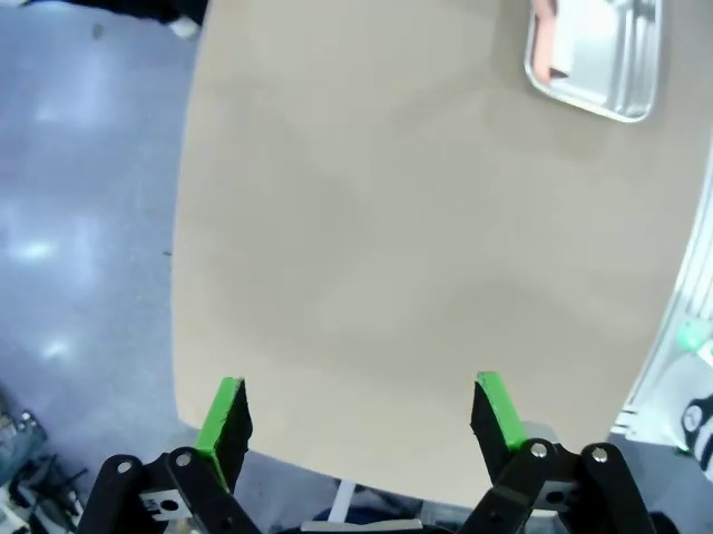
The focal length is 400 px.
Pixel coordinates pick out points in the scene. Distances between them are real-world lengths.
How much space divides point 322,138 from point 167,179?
47.92 inches

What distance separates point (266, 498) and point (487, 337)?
183.7 centimetres

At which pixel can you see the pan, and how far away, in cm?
[591,55], 31.7 cm

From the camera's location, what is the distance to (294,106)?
39.8cm

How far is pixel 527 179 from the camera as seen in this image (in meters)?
0.368

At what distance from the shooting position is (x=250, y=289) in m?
0.465

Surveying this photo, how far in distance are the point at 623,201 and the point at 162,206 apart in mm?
1494

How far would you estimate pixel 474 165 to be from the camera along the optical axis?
1.236ft

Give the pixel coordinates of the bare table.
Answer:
(390,245)

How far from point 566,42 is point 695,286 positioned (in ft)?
1.476

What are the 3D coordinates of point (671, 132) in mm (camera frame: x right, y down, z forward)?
(334, -148, 316)

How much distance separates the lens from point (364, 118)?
1.269ft

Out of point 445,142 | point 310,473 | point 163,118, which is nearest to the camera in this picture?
point 445,142

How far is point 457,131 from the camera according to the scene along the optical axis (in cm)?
37.1

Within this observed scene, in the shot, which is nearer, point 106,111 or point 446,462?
point 446,462

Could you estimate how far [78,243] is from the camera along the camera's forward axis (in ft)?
5.174

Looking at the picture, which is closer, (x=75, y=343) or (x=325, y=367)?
(x=325, y=367)

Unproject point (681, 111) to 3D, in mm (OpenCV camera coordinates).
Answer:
(348, -172, 306)

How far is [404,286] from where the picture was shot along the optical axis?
0.424 meters
